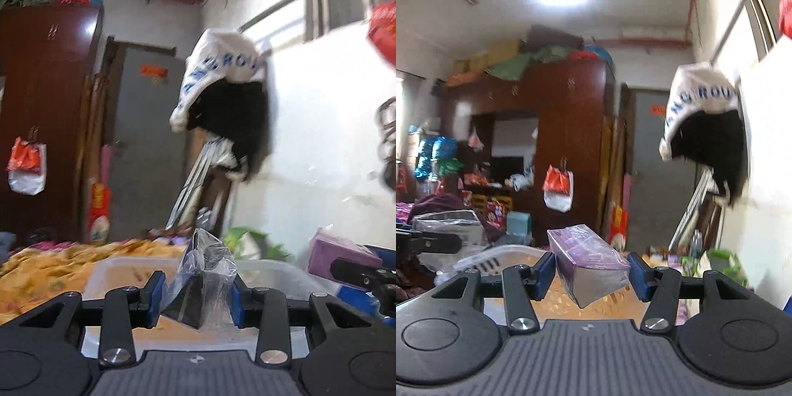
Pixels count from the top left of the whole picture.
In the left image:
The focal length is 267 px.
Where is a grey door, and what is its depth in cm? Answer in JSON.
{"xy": [145, 142], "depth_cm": 253.3}
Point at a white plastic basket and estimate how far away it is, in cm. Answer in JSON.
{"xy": [112, 273], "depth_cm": 34.0}
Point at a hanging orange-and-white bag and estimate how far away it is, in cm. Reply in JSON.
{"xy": [27, 167], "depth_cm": 187.9}
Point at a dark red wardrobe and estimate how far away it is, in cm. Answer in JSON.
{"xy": [45, 106], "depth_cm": 187.0}
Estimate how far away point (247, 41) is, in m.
1.204
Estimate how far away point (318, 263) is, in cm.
19.9
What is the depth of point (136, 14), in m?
2.265
